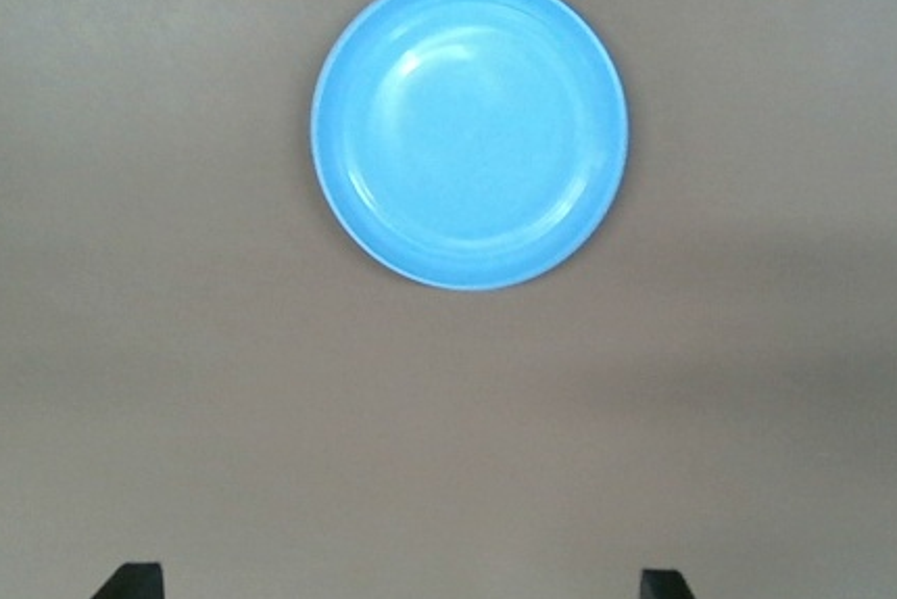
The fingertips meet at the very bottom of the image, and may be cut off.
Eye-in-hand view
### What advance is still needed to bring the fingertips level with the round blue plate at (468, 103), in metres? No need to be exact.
About 0.38 metres.

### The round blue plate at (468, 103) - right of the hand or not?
Yes.

